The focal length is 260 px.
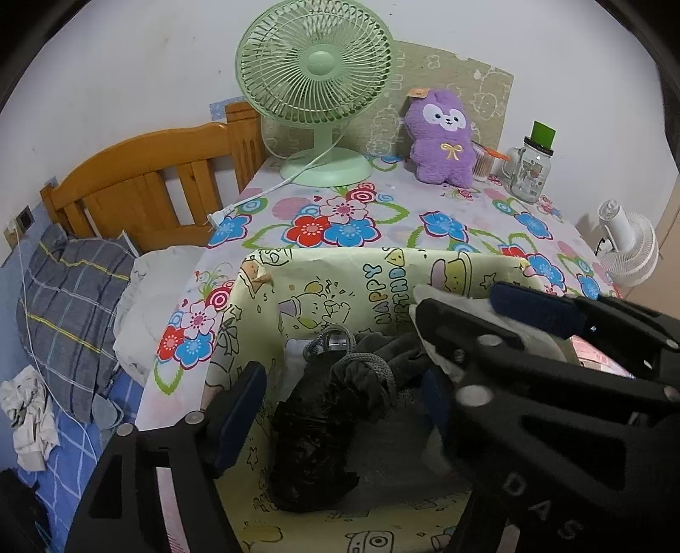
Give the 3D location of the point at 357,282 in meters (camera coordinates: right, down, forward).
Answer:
(0.009, -0.009, 0.161)

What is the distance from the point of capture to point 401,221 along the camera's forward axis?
0.347m

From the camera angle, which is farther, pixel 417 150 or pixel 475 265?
pixel 417 150

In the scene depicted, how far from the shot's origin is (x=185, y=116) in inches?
16.33

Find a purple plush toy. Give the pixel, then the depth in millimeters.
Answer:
(443,140), 392 millimeters

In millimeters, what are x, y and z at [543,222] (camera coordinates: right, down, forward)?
(403, -151, 394)

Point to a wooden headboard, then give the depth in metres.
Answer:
[140, 178], 0.490 metres

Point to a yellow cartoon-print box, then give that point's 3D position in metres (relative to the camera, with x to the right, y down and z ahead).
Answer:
(340,275), at (-0.001, -0.013, 0.158)

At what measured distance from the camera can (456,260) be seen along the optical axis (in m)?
0.154

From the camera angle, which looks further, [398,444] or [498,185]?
[498,185]

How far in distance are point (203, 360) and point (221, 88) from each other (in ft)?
1.824

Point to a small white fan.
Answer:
(629,247)

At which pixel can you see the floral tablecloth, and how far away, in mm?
(446, 220), 355 mm

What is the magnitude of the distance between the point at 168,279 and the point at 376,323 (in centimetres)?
38.4

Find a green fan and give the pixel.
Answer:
(317, 85)

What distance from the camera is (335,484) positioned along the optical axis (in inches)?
4.72

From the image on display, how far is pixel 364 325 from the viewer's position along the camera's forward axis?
18.9 centimetres

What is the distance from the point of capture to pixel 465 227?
348mm

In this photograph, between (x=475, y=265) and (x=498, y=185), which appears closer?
(x=475, y=265)

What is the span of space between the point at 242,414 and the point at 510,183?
2.059 feet

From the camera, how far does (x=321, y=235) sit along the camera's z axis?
322mm

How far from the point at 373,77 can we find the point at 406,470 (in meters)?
0.430

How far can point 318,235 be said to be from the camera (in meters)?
0.320
